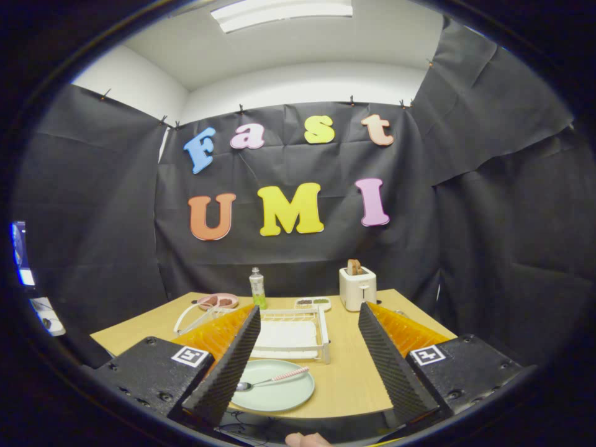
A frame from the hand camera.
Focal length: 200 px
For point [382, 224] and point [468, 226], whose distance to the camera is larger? point [382, 224]
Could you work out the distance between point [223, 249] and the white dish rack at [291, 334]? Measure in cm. around 71.8 centimetres
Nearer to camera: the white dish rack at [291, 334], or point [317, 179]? the white dish rack at [291, 334]
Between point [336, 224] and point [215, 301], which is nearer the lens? point [215, 301]
